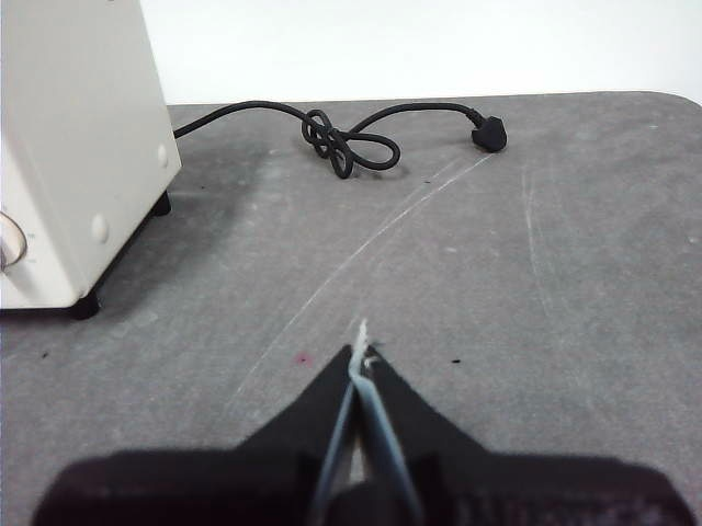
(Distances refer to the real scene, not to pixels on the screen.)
Going straight from the point at 646,379 to the point at 333,396 covers nine inches.
The depth of the point at 217,324 exceeds that of the point at 333,396 by nine inches.
The depth of the point at 646,379 is ten inches.
Looking at the point at 603,396 and the point at 374,279, the one further back is the point at 374,279.
Straight-line distance, the point at 304,316 to the point at 603,396: seven inches.
The camera is separated from the point at 686,261 by fourteen inches.
From the point at 686,261 to the point at 374,279 it is nine inches.
From the look of it, the point at 304,316 is thirteen inches from the camera.
